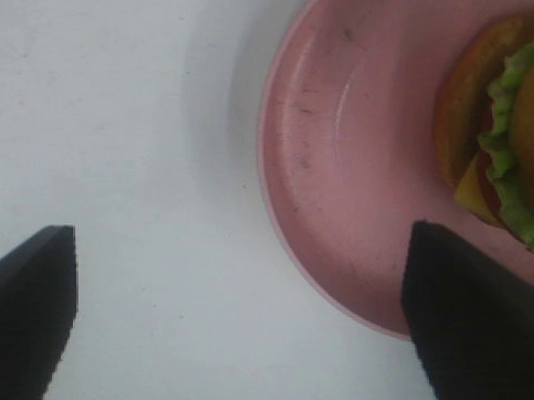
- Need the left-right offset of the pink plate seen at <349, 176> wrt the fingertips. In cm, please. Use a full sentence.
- To line the gripper up with the pink plate seen at <349, 176>, it needs to move 5.6cm right.
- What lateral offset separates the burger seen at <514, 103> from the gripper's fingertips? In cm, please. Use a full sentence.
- The off-center distance of the burger seen at <514, 103> from the gripper centerline is 11.7cm right.
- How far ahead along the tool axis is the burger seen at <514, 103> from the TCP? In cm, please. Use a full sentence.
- For the fingertips to be even with the burger seen at <514, 103>, the arm must advance 11.6cm.
